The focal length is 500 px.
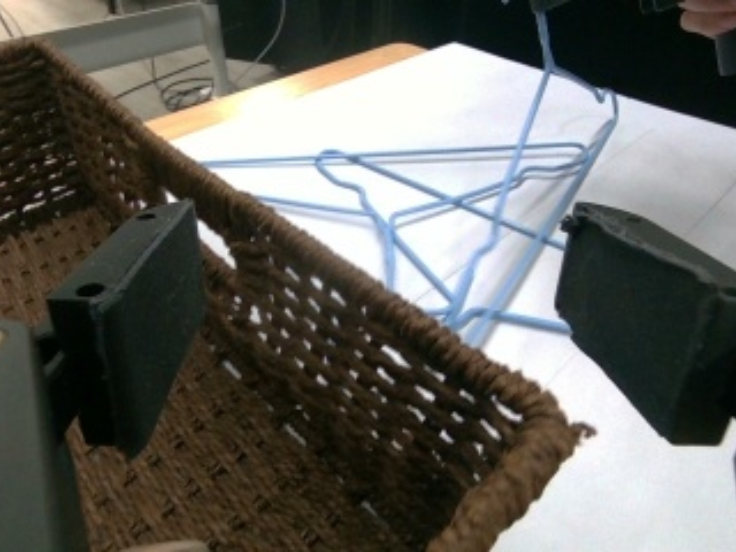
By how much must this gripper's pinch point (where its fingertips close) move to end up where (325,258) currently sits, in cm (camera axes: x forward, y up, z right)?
(6.3, 0.1, -1.5)

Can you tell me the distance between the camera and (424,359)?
15.0 centimetres

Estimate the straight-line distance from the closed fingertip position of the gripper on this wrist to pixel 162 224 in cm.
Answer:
4.3

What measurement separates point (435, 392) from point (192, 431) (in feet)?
0.48

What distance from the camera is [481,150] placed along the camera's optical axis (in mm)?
471

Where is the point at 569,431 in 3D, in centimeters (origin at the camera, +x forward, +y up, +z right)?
(11.9, -3.7, 4.7)

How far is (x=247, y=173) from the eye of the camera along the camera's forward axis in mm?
426

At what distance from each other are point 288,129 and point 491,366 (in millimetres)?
409

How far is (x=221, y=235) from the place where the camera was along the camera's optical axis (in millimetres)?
217

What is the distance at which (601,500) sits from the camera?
230 millimetres

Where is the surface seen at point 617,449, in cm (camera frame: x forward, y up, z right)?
(25.0, -8.6, 12.3)

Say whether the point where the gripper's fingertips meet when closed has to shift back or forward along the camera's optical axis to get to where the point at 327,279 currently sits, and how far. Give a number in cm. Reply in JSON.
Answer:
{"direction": "forward", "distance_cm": 6.6}

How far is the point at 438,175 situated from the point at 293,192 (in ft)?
0.41

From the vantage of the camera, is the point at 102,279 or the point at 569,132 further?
the point at 569,132

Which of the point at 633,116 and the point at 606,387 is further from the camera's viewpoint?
the point at 633,116

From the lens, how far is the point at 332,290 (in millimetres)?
177

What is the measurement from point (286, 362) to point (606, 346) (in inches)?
5.75

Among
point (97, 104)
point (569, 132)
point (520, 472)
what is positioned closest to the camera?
point (520, 472)

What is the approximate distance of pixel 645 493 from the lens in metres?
0.23

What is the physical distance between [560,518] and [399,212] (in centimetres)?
23.5

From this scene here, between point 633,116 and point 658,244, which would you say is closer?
point 658,244

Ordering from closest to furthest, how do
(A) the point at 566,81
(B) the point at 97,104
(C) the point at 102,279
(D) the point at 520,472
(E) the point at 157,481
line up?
(C) the point at 102,279 → (D) the point at 520,472 → (E) the point at 157,481 → (B) the point at 97,104 → (A) the point at 566,81

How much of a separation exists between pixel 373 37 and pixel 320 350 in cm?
173.4

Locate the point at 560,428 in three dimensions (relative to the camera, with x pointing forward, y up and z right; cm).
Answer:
(11.9, -3.6, 4.5)

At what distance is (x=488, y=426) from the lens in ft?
0.47

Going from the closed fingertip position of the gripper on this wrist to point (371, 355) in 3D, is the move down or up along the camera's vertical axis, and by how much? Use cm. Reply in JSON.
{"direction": "down", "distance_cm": 3.2}

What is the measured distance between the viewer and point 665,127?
52.0 cm
